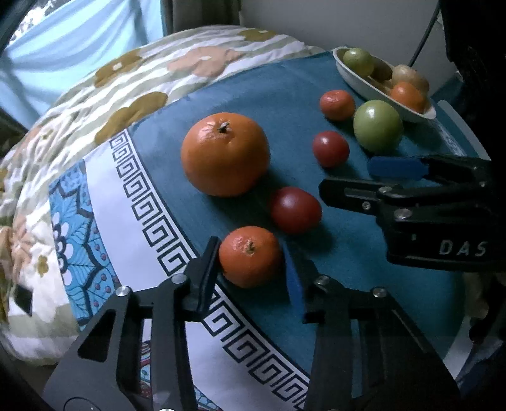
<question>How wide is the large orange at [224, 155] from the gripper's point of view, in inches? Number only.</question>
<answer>2.3</answer>
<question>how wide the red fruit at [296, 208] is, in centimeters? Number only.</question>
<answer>3.4</answer>
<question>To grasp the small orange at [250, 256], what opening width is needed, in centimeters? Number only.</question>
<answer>3.4</answer>
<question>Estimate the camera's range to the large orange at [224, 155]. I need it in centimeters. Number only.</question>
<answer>10.9</answer>
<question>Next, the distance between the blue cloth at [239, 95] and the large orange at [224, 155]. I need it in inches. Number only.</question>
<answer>5.2</answer>
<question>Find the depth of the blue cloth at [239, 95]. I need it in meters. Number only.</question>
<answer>0.205</answer>
